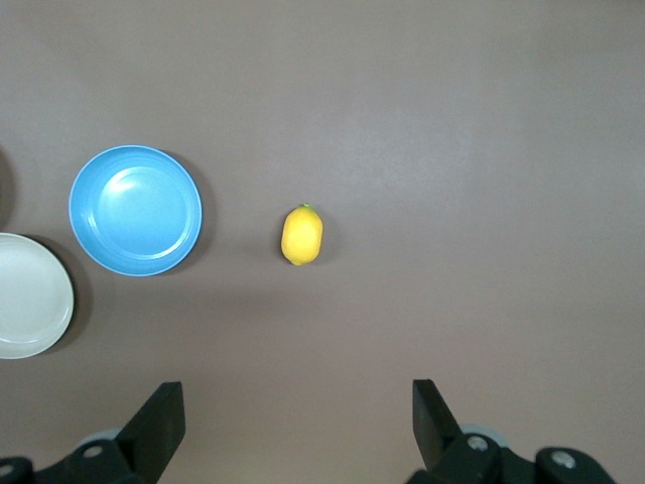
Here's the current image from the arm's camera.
### How far off is the lemon at [300, 235] from whoever took this picture (mm)?
Roughly 561 mm

### What is the distance between the camera and the beige plate at [30, 294] (mm)?
Roughly 608 mm

### Tell me how far it is between the lemon at [300, 235] and the beige plate at [30, 294]. Give it in mm.
Roughly 441 mm

### How distant is the surface at [195, 131] from the blue plate at [136, 211] (mm)?
Roughly 153 mm

### From where this photo was taken, how far away is the surface at [438, 263] (mm)?
Roughly 633 mm

### Could you estimate how far the blue plate at [136, 211] is from the camera (mm)?
Roughly 602 mm

